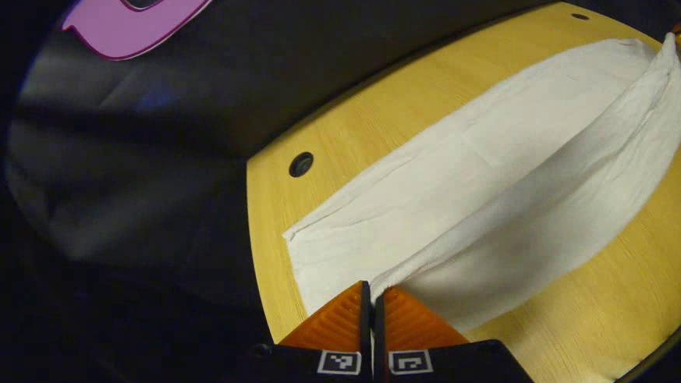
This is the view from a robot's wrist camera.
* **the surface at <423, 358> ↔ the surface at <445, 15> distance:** 0.50 m
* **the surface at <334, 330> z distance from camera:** 0.09 m
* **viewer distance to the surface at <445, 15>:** 0.30 m
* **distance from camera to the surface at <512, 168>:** 0.21 m
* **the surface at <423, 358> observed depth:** 0.06 m
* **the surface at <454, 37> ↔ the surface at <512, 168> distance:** 0.34 m
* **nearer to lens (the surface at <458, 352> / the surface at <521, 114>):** The surface at <458, 352>
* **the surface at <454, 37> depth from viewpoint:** 0.36 m
